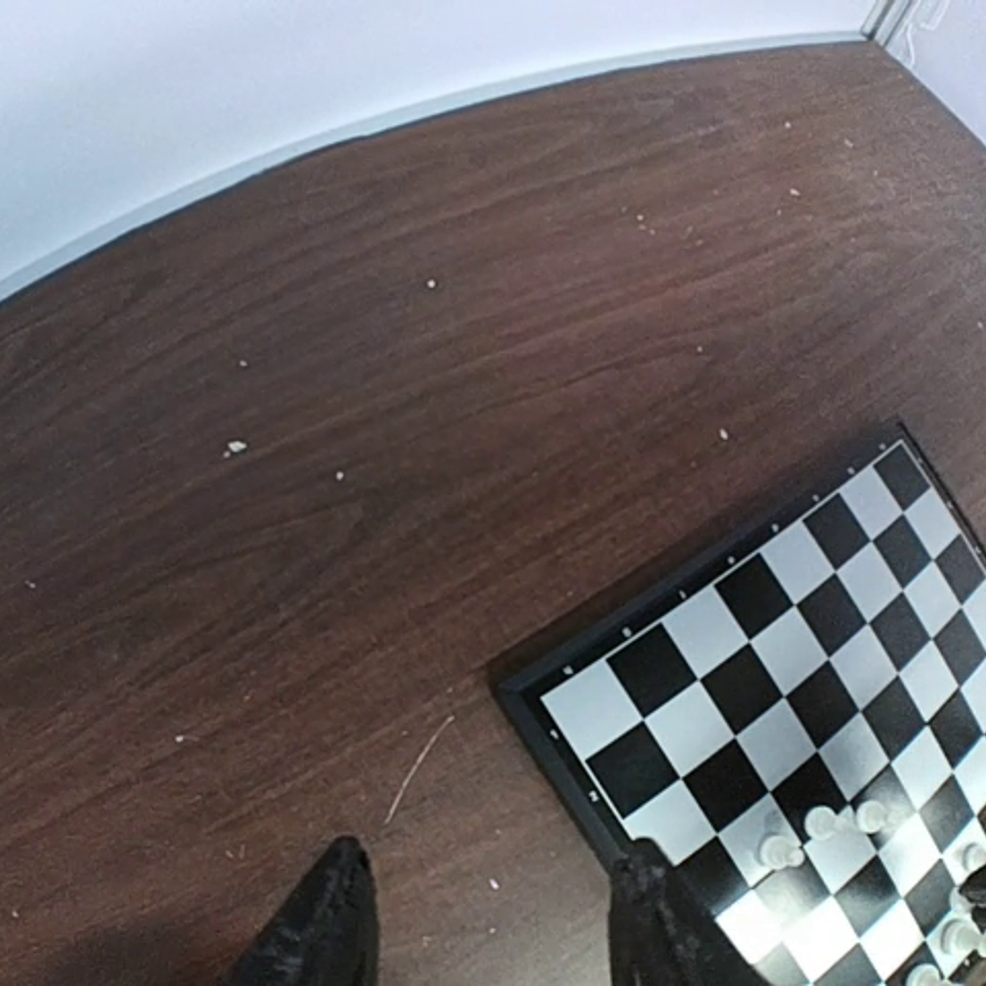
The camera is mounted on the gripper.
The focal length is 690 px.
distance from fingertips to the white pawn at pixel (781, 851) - 24.0 centimeters
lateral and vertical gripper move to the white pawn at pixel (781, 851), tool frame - 13.0 centimeters right, then 16.2 centimeters down
